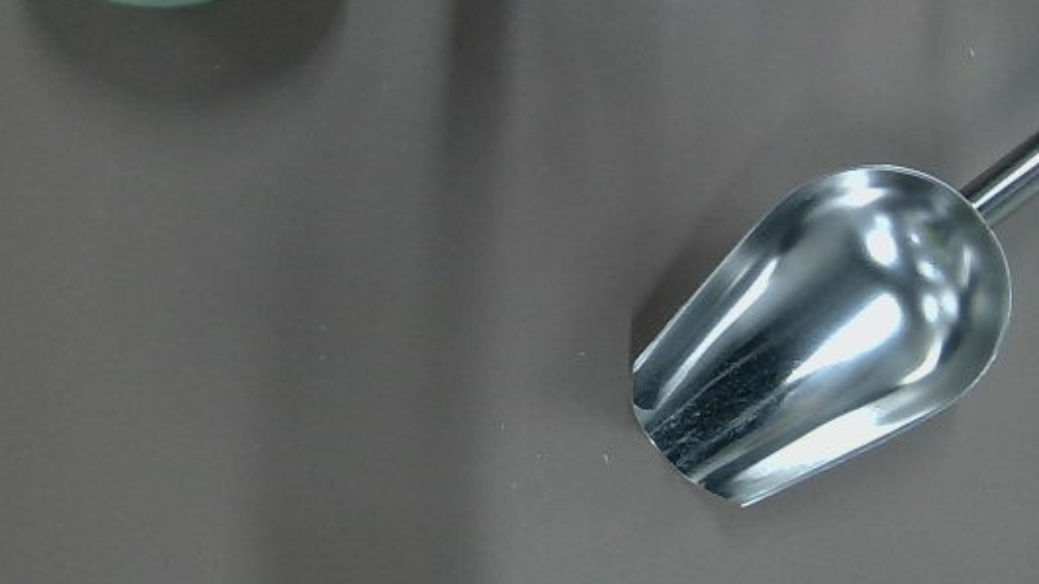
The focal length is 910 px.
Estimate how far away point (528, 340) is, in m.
0.369
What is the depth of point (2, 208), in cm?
36.8
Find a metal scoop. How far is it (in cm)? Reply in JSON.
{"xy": [855, 312], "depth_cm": 35.0}
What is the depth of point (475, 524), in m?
0.366
